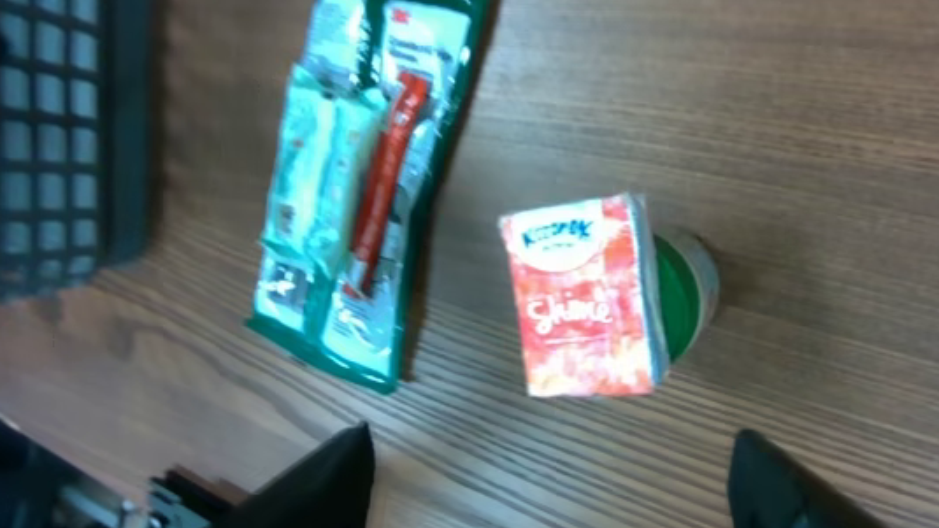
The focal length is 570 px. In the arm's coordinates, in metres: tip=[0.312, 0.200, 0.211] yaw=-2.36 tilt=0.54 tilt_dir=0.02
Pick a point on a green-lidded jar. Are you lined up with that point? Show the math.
Green-lidded jar: at (687, 276)
Where the gripper would land: (699, 312)
Gap right in the image ≈ -0.006 m
Gap up in the image ≈ 0.014 m
Image right, in the arm's axes = (cos(yaw), sin(yaw)) = (cos(-2.36), sin(-2.36)) = (-0.710, -0.704)
Image up, in the arm's axes = (-sin(yaw), cos(yaw)) = (0.704, -0.710)
Move = gap right × image right + gap up × image up = -0.006 × (-0.710, -0.704) + 0.014 × (0.704, -0.710) = (0.014, -0.006) m
New position = tip + move = (0.312, 0.200) + (0.014, -0.006) = (0.326, 0.194) m
Distance to move = √(0.014² + (-0.006)²) = 0.015 m
Lined up (within 0.02 m)? 0.015 < 0.02, so yes
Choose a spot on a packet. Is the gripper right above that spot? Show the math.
Packet: at (578, 242)
Where the gripper would land: (699, 312)
Gap right in the image ≈ -0.038 m
Gap up in the image ≈ 0.030 m
Image right, in the arm's axes = (cos(yaw), sin(yaw)) = (cos(-2.36), sin(-2.36)) = (-0.710, -0.704)
Image up, in the arm's axes = (-sin(yaw), cos(yaw)) = (0.704, -0.710)
Move = gap right × image right + gap up × image up = -0.038 × (-0.710, -0.704) + 0.030 × (0.704, -0.710) = (0.048, 0.005) m
New position = tip + move = (0.312, 0.200) + (0.048, 0.005) = (0.360, 0.205) m
Distance to move = √(0.048² + 0.005²) = 0.048 m
Lined up (within 0.02 m)? 0.048 ≥ 0.02, so no
